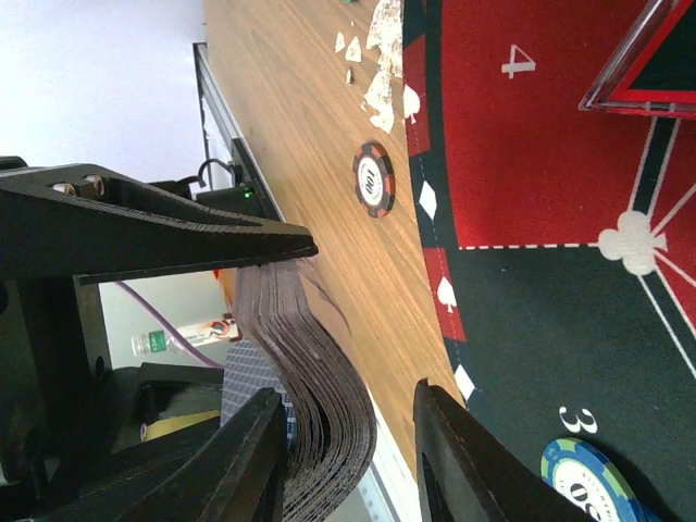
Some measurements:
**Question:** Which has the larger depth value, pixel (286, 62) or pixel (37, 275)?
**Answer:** pixel (286, 62)

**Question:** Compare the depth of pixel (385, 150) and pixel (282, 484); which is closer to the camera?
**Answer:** pixel (282, 484)

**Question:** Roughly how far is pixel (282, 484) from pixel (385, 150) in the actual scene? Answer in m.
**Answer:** 0.166

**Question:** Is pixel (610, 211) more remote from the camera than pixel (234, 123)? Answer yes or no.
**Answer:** no

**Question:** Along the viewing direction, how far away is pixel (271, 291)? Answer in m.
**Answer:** 0.095

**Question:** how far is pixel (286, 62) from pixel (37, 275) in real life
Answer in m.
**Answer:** 0.267

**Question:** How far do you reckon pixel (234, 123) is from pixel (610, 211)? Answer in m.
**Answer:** 0.483

